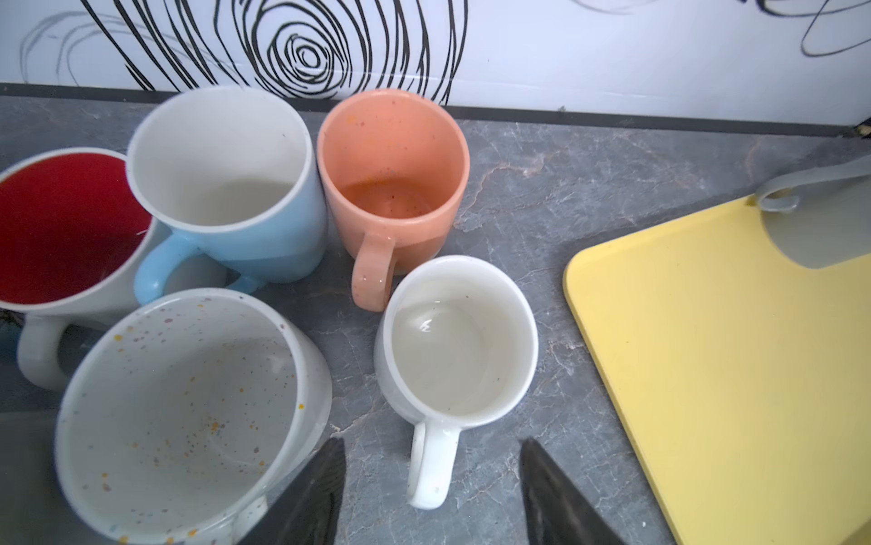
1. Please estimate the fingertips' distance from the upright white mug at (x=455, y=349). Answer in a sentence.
The gap between the jaw tips and the upright white mug at (x=455, y=349) is about 5.7 inches.
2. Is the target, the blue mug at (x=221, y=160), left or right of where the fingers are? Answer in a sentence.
To center on the blue mug at (x=221, y=160), the arm must translate left.
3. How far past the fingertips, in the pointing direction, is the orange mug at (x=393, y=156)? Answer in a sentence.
Only counting the approach direction, the orange mug at (x=393, y=156) is forward of the fingertip plane by 6.9 inches.
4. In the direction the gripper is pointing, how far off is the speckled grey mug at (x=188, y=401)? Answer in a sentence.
The forward distance from the fingertips along the gripper's axis to the speckled grey mug at (x=188, y=401) is 3.0 inches.
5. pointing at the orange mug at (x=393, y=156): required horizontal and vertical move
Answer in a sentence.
You point straight at the orange mug at (x=393, y=156) after moving 1.0 inches to the left and 2.4 inches up.
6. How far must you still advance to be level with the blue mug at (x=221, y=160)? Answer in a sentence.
To be level with the blue mug at (x=221, y=160), the gripper must still advance 5.2 inches.
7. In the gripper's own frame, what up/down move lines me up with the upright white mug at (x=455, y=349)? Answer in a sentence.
For the arm to point straight at the upright white mug at (x=455, y=349), its up/down shift in gripper coordinates is 2.6 inches down.
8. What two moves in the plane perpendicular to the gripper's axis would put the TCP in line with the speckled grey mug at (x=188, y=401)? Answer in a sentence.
Aligning the claw with the speckled grey mug at (x=188, y=401) in the gripper's frame takes 5.9 inches to the left and 2.4 inches down.
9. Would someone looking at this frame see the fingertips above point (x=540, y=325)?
No.
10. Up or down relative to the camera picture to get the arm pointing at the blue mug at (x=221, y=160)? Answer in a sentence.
To line up on the blue mug at (x=221, y=160), the camera view shows the gripper should go up.
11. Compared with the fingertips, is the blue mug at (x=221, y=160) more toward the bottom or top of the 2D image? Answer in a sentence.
The blue mug at (x=221, y=160) is closer to the top edge than the fingertips.
